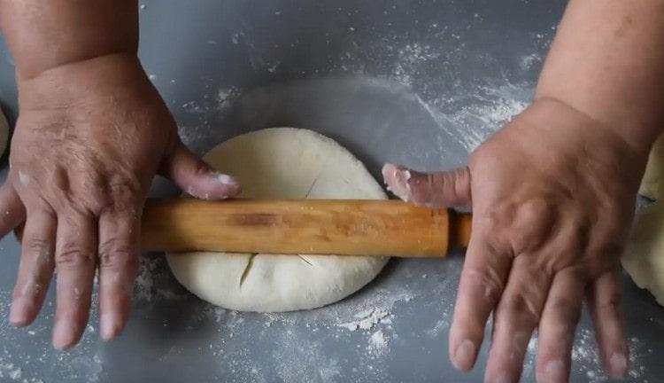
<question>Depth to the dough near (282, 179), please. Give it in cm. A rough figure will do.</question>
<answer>About 74 cm.</answer>
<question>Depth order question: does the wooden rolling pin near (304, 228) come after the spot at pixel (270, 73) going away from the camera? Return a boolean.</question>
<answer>False</answer>
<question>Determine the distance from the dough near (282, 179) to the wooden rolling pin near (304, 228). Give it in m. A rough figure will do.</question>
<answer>About 0.07 m.</answer>
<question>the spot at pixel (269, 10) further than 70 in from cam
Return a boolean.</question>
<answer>False</answer>
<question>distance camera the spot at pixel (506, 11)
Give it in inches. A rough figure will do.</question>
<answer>About 32 in.</answer>
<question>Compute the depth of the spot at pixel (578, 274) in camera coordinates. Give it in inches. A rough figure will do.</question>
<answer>About 25 in.</answer>
